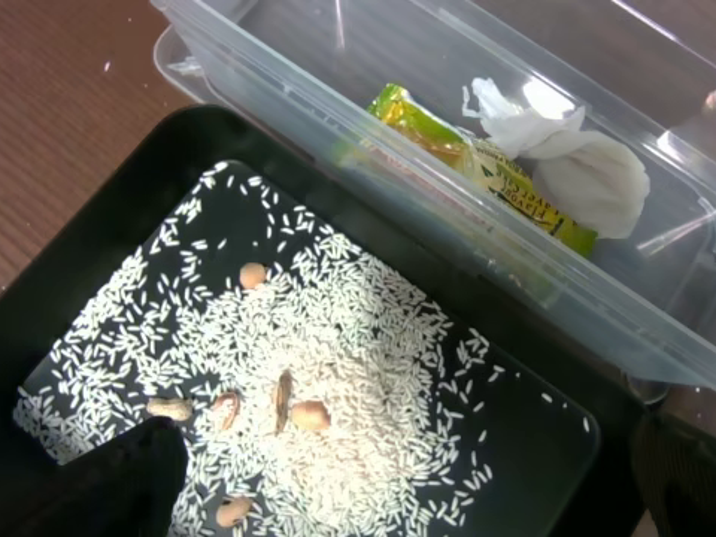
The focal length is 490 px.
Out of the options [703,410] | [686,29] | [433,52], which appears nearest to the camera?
[686,29]

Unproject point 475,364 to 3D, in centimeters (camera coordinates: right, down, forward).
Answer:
(6.0, 4.9, 24.1)

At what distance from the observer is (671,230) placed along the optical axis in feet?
0.814

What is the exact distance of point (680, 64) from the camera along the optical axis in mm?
210

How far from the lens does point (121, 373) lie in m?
0.249

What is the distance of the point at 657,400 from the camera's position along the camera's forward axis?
0.224m

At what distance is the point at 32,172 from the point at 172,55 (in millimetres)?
98

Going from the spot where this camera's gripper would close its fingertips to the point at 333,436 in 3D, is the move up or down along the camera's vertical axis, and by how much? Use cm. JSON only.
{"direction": "down", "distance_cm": 4.7}

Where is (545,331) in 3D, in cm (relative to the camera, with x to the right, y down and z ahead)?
(9.0, 3.0, 22.4)

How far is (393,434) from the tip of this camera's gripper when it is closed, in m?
0.148

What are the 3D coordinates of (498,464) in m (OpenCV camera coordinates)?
(0.069, 0.096, 0.231)

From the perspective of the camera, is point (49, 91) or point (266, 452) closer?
point (266, 452)

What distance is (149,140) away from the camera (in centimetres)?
23.2

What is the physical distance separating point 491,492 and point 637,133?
0.688 ft

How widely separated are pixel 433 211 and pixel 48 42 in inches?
9.79

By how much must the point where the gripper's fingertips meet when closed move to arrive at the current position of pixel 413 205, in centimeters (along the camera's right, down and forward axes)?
(1.8, -6.3, 12.8)

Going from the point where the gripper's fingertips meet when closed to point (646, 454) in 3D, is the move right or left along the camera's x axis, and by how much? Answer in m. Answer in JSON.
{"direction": "right", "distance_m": 0.044}

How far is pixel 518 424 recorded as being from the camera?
23.4 centimetres

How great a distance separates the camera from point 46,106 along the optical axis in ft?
0.935

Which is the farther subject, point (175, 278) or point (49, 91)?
point (49, 91)

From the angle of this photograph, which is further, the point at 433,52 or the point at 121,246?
the point at 433,52

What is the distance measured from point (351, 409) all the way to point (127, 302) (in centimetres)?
12.6

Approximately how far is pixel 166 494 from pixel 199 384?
0.541ft

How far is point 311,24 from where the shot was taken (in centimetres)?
28.7

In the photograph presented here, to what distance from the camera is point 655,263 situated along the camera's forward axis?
0.804 feet

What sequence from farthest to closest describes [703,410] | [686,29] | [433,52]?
[433,52], [703,410], [686,29]

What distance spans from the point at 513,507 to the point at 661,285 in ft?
0.452
